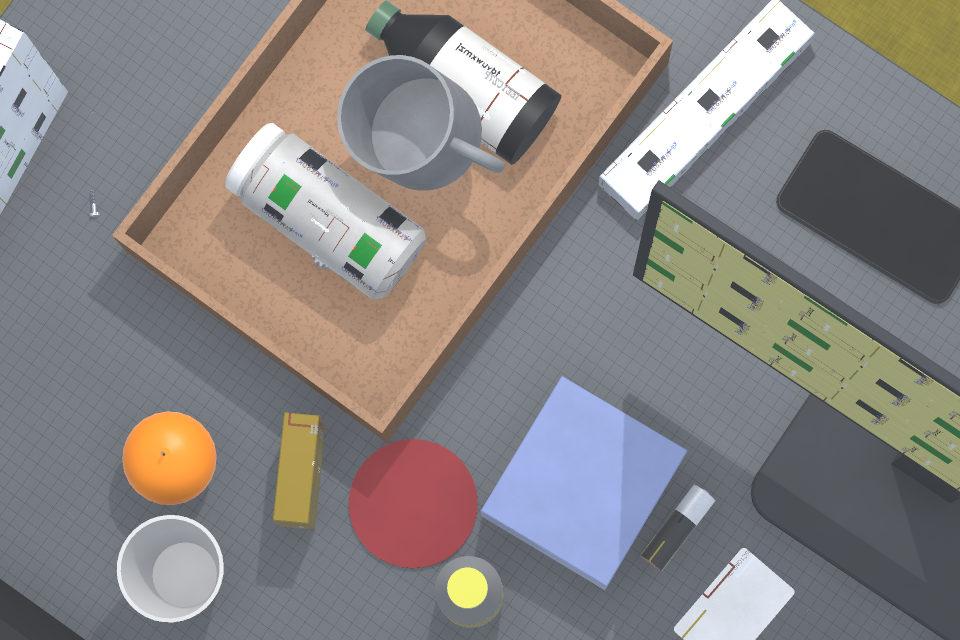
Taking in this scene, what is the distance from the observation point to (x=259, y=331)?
2.201 meters

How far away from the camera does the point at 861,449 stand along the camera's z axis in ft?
7.122

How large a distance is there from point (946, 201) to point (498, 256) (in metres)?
0.358

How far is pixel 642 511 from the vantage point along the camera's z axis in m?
2.118

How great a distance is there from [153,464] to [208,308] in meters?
0.131

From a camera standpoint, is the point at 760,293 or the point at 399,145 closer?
the point at 760,293

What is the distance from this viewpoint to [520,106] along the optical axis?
2154 mm

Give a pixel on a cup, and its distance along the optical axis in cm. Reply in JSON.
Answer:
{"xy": [170, 568], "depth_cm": 217.4}

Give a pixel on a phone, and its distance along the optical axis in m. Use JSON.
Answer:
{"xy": [876, 215], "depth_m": 2.199}

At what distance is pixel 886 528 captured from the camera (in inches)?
85.11

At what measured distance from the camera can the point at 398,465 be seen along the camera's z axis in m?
2.182

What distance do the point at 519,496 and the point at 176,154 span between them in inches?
14.77

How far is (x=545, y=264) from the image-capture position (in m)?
2.207

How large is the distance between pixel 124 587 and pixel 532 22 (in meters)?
0.559

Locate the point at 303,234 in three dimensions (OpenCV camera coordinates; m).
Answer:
(-0.136, -0.066, 2.139)

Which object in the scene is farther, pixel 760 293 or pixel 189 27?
pixel 189 27

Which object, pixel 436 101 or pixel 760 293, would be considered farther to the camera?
pixel 436 101

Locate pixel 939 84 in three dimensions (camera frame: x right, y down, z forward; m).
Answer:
(0.519, -0.266, 3.129)

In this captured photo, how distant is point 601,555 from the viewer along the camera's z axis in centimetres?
211.4
